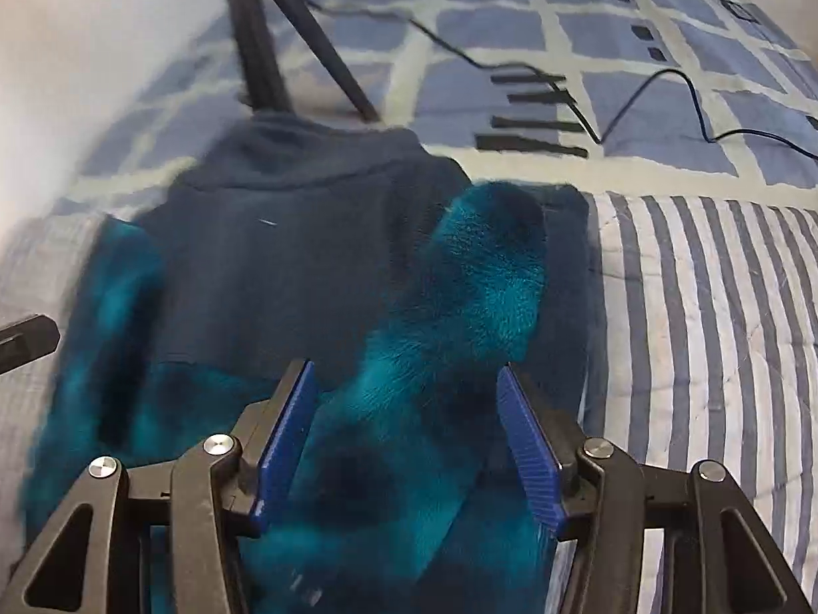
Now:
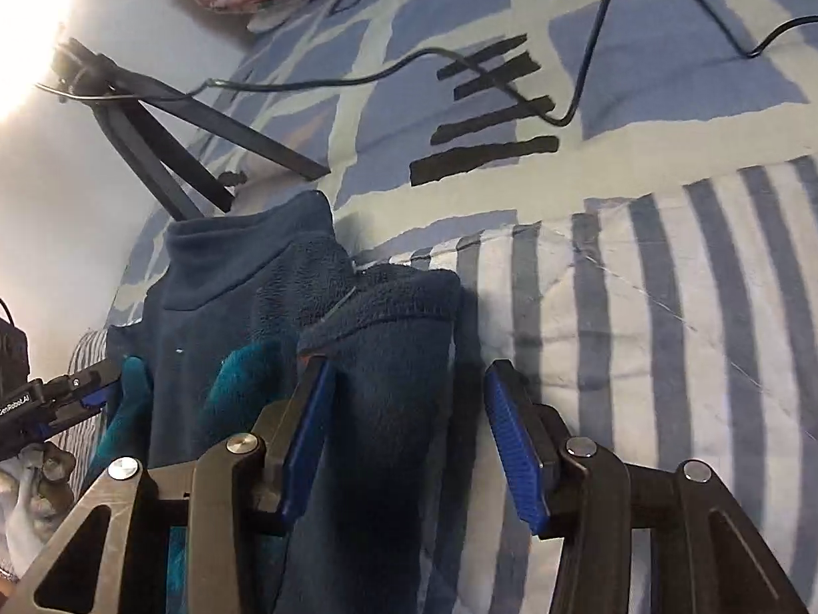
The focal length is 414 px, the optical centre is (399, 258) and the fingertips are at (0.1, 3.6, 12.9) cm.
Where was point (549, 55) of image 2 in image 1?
[583, 96]
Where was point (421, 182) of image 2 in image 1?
[485, 149]
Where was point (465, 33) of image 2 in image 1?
[507, 55]
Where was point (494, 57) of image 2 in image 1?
[539, 83]
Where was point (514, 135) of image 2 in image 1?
[558, 140]
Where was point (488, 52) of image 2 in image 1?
[531, 77]
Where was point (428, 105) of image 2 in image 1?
[483, 97]
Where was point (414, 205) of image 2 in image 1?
[485, 163]
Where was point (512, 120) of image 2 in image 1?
[555, 130]
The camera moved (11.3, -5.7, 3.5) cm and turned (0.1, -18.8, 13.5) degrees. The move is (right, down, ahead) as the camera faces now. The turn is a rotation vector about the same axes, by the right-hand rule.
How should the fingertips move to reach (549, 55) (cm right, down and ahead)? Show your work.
Match in image 1: (583, 96)
Lens distortion: significant, but it mostly cancels in the depth
Corrected for the turn = (583, 96) rotated by (-0.1, 18.8, -13.5) degrees = (721, -4)
Parallax in x = 721 - 549 = 172 px
Pixels from centre = 721 - 399 = 322 px
Depth = (focal length · move right - pixels from centre · move ahead) / parallax = (414 · 11.3 - 322 · 3.5) / 172 = (4678.2 - 1127) / 172 = 3551.2 / 172 = 20.6 cm
Right of the camera ≈ 8.6 cm
Down from the camera ≈ -11.7 cm
Offset = (right, down, depth) - fingertips = (8.6, -11.7, 20.6) - (0.1, 3.6, 12.9) = (8.5, -15.3, 7.7) cm
Between the fingers? no
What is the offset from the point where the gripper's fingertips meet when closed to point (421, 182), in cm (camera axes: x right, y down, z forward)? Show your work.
Match in image 1: (485, 149)
Lens distortion: small
Corrected for the turn = (485, 149) rotated by (-0.1, 18.8, -13.5) degrees = (608, 100)
Parallax in x = 608 - 421 = 187 px
Pixels from centre = 608 - 399 = 209 px
Depth = (focal length · move right - pixels from centre · move ahead) / parallax = (414 · 11.3 - 209 · 3.5) / 187 = (4678.2 - 731.5) / 187 = 3946.7 / 187 = 21.1 cm
Right of the camera = (x - centre x) · depth / focal length = (421 - 399) · 21.1 / 414 = 1.1 cm
Down from the camera = (y - centre y) · depth / focal length = (182 - 258) · 21.1 / 414 = -3.9 cm
Offset = (right, down, depth) - fingertips = (1.1, -3.9, 21.1) - (0.1, 3.6, 12.9) = (1.0, -7.5, 8.2) cm
Between the fingers? no
